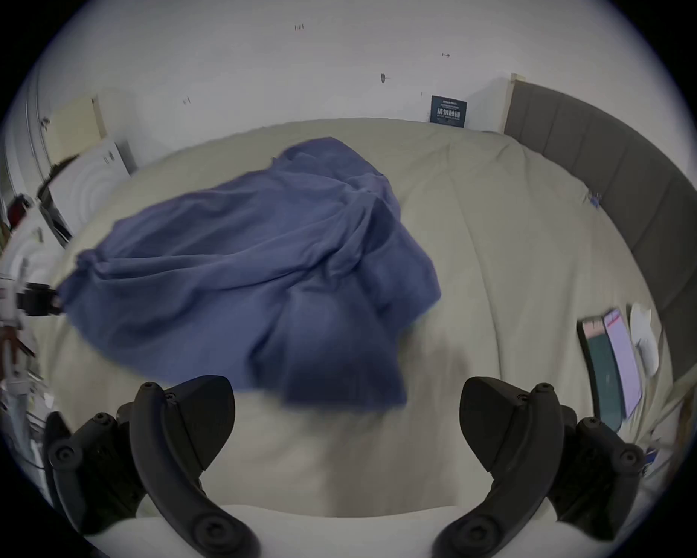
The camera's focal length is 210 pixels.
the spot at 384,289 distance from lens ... 0.210 m.
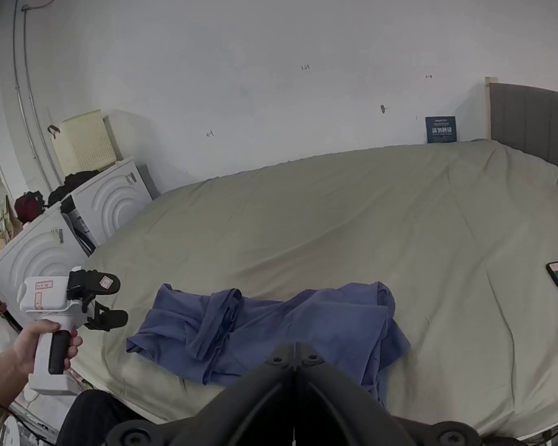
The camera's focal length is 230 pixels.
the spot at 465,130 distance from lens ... 0.917 m.
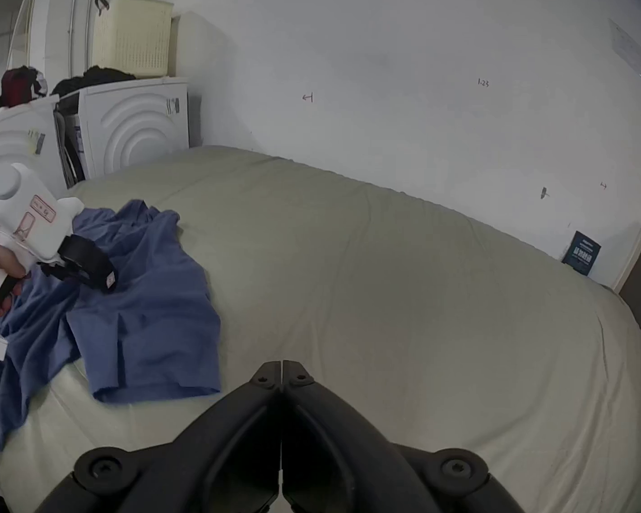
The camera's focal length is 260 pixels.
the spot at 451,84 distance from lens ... 0.695 m.
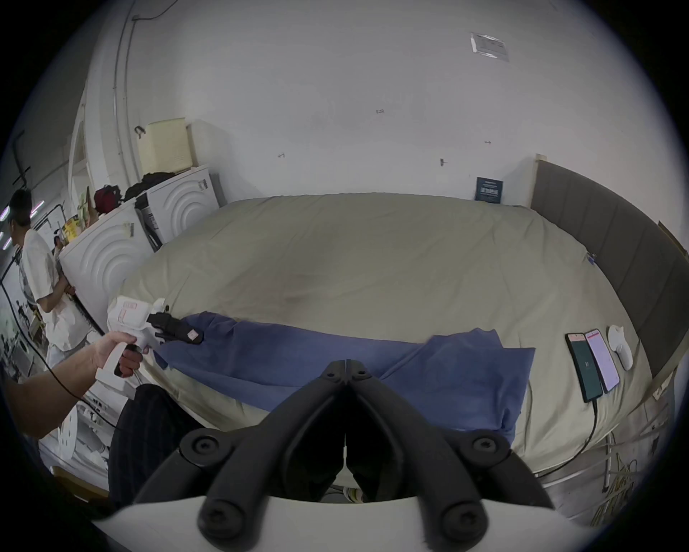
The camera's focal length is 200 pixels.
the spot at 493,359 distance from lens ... 0.251 m.
